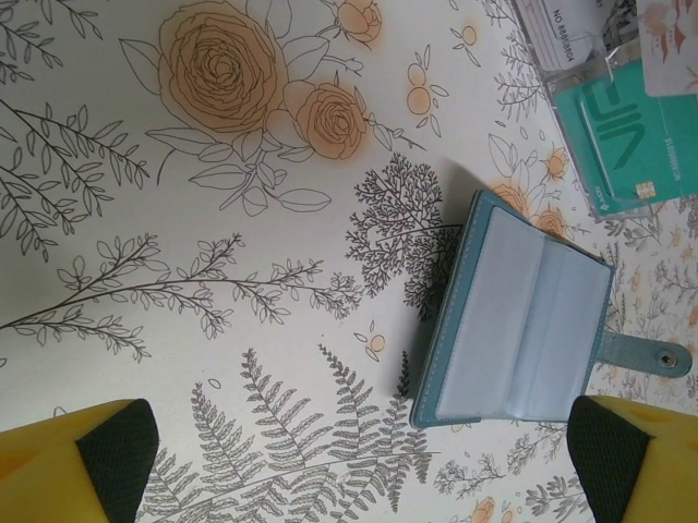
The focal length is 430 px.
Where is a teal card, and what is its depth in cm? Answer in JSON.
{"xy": [634, 141], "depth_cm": 22.1}
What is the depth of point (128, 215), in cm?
12.2
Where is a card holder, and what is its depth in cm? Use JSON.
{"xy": [517, 342], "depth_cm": 21.1}
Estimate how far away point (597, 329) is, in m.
0.261
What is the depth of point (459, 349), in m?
0.186
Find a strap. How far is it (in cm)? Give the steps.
Position in the image: (662, 359)
Edge pixels: (642, 371), (648, 340)
Apparent size = sqrt((648 - 642)^2 + (371 - 340)^2) = 32 px
Actual size: about 2.0 cm
Depth = focal length * actual size / apparent size = 430 * 2.0 / 32 = 26.9 cm
